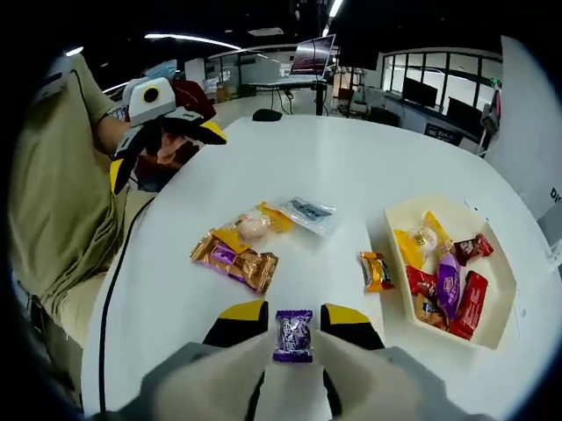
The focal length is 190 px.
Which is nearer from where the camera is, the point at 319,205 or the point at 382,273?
the point at 382,273

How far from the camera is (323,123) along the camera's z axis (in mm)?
503

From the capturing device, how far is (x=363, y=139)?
1.343 feet

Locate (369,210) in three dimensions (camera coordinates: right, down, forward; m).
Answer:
(0.099, -0.011, 0.221)

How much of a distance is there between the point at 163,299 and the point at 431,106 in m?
3.188

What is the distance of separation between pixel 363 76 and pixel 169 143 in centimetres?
505.1

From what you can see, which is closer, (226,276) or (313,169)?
(226,276)

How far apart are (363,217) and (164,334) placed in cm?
24.5

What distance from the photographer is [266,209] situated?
0.201 metres

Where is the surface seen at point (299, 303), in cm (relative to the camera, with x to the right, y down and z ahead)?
(0.6, 6.9, 14.1)

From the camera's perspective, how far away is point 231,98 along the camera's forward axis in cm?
446.7

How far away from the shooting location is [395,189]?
10.08 inches

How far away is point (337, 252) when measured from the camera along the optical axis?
0.582 ft

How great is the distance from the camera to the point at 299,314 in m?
0.129

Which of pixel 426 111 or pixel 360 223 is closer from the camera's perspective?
pixel 360 223

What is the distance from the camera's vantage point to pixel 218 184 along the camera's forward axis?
0.265 meters

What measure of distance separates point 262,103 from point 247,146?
460.5cm
